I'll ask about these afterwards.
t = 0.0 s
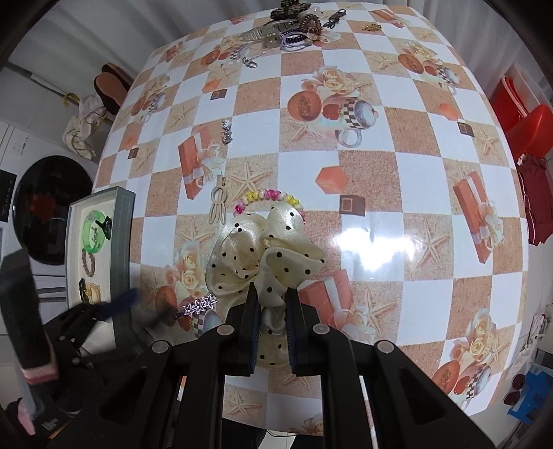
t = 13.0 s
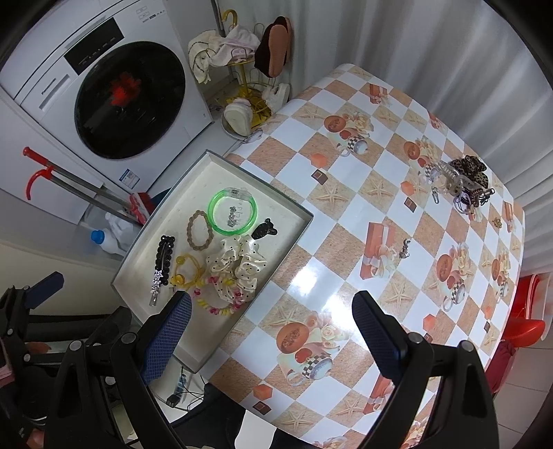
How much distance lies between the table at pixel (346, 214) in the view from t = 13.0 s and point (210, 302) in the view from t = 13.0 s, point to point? 9.9 in.
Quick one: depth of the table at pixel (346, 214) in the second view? 12.8 in.
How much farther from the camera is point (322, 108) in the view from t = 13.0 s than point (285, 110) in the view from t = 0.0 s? 6.0 in.
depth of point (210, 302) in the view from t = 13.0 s 11.8 in.
